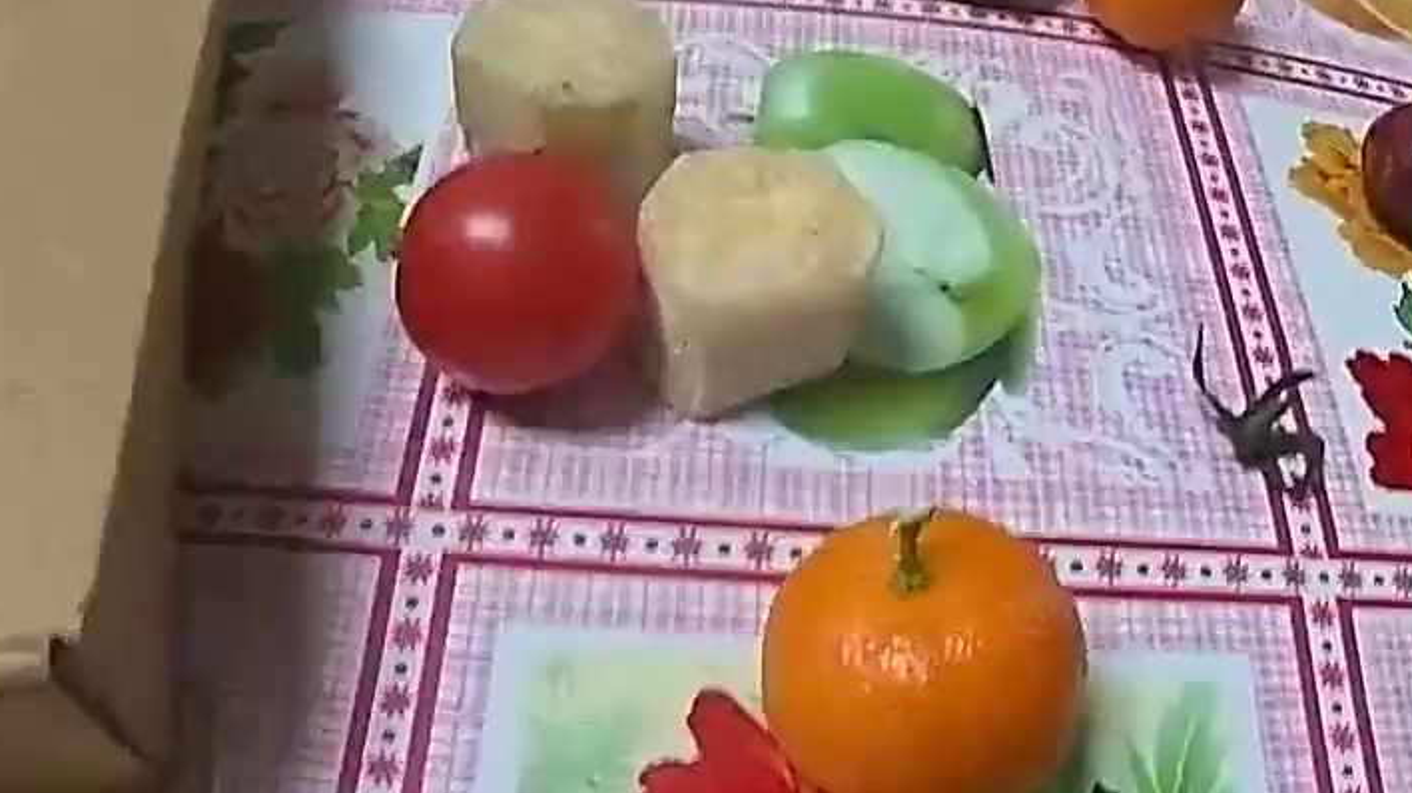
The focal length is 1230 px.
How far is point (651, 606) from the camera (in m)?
0.15
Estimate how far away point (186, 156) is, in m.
0.14
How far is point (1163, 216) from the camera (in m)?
0.20
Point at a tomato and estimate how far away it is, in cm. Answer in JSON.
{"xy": [515, 252], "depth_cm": 14.6}
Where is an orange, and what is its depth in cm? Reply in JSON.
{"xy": [924, 646], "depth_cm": 12.4}
